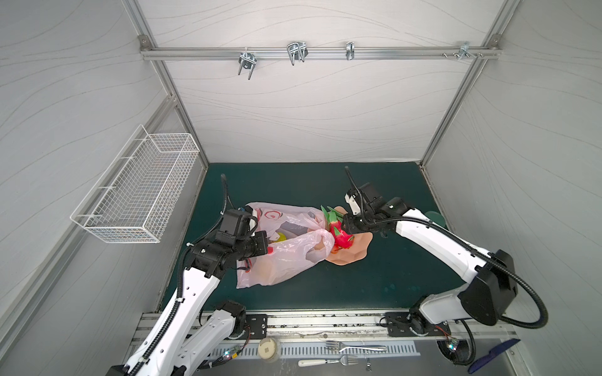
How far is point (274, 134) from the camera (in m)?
1.128
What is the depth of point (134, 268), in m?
0.725
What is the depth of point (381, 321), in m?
0.735
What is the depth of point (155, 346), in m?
0.389
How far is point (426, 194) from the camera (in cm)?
112.7
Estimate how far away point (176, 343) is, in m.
0.407
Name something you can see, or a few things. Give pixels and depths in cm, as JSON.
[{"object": "white wire basket", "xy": [149, 175], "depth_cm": 75.9}, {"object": "white handled fork", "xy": [346, 360], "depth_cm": 69.9}, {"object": "black round fan", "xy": [456, 350], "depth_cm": 73.4}, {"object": "silver fork", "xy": [340, 347], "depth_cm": 69.9}]
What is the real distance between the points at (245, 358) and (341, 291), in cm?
37.0
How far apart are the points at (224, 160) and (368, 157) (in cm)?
78.6
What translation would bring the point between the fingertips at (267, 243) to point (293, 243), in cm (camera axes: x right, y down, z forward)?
8.3, -0.9, -2.9
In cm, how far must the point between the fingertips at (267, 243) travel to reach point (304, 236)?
12.5
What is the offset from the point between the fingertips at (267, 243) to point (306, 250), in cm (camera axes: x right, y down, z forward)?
12.4, 1.0, -4.1
